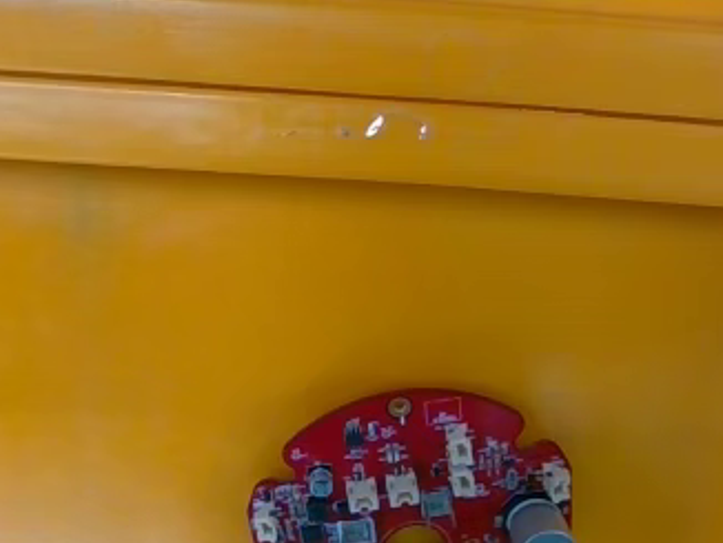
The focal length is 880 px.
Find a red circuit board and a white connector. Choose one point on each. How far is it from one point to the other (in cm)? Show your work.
Red circuit board: pixel (462, 464), depth ≈ 23.9 cm
White connector: pixel (404, 488), depth ≈ 24.3 cm
Offset in the image plane ≈ 1.7 cm
Depth offset = 24.3 − 23.9 = 0.4 cm
Total distance = √(offset in the image plane² + depth offset²) = √(1.7² + 0.4²) = 1.7 cm
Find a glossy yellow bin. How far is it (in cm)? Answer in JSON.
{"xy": [83, 58], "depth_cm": 15.7}
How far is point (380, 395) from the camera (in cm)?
23.5
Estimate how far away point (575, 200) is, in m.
0.231
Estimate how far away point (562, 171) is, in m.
0.164
